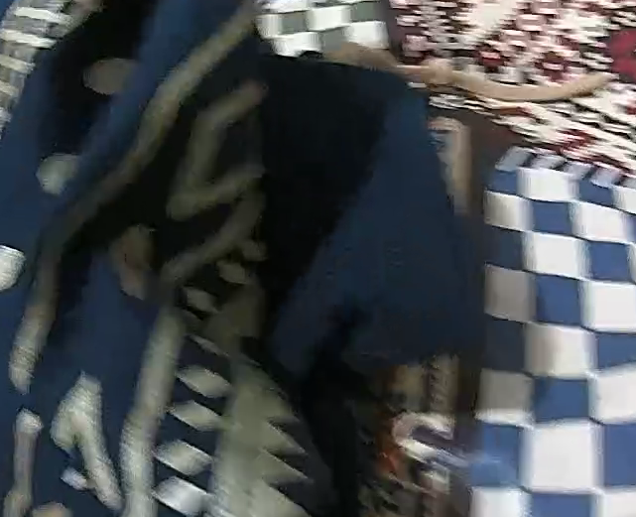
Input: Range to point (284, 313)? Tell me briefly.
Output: The distance from the camera to point (284, 313) is 4.9 inches.
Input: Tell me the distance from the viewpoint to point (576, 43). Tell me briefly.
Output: Seen from the camera, point (576, 43) lies at a depth of 9.0 inches.
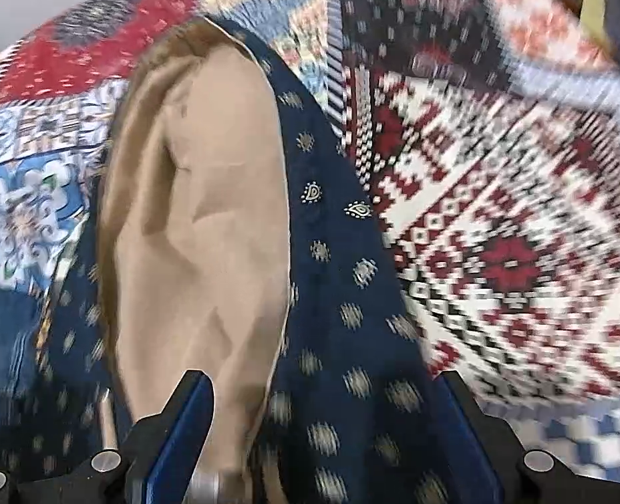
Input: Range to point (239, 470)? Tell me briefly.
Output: The distance from the camera to point (239, 470) is 5.0 inches.
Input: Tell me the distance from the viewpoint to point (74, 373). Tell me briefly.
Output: Seen from the camera, point (74, 373) lies at a depth of 7.4 inches.
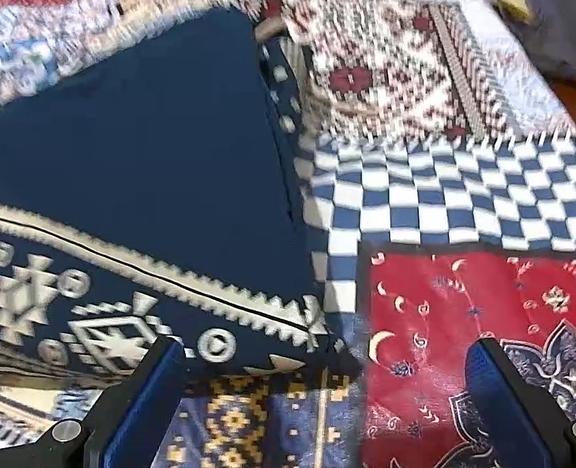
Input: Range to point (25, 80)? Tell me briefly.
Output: The distance from the camera to point (25, 80) is 15.9 inches.
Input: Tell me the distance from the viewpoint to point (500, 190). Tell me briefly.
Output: Seen from the camera, point (500, 190) lies at a depth of 8.7 inches.
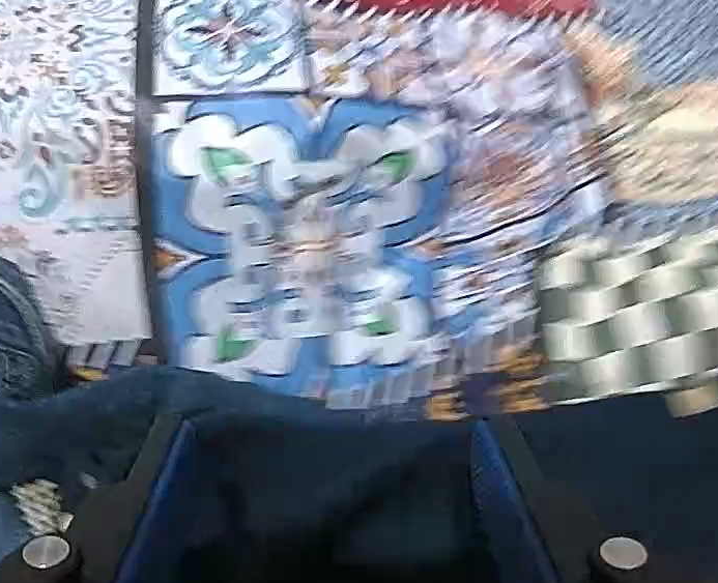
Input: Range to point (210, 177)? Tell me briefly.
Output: The distance from the camera to point (210, 177) is 8.7 inches.
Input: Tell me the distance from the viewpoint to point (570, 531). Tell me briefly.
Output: Seen from the camera, point (570, 531) lies at a depth of 3.4 inches.
